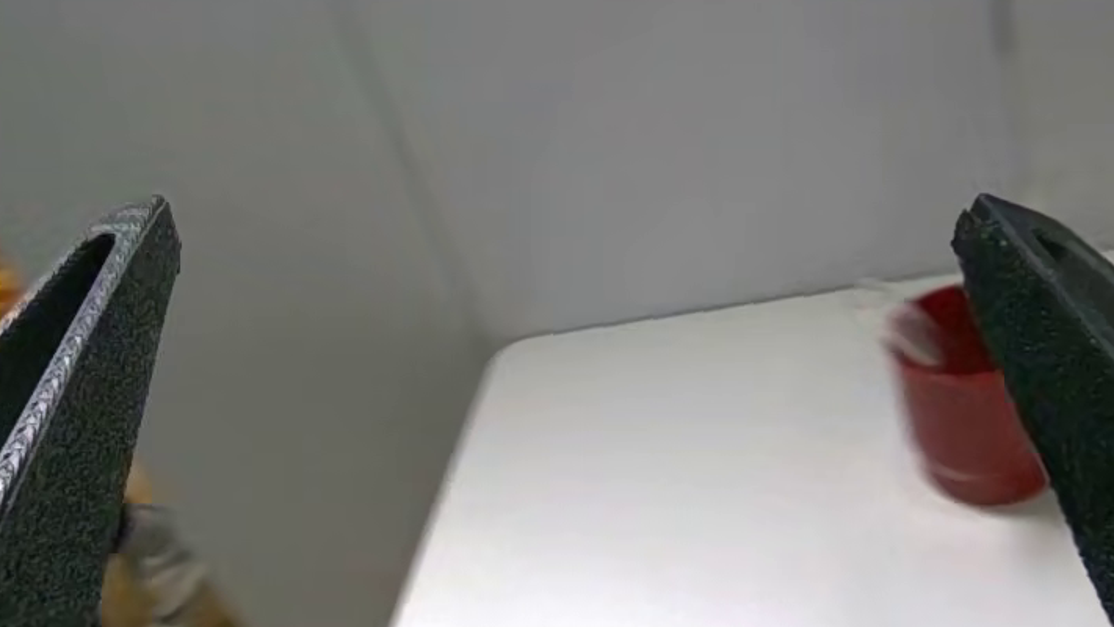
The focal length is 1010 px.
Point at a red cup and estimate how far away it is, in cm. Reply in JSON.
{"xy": [973, 442], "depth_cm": 49.6}
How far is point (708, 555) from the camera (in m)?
0.557
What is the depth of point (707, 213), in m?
0.724
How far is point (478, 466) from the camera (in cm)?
69.8
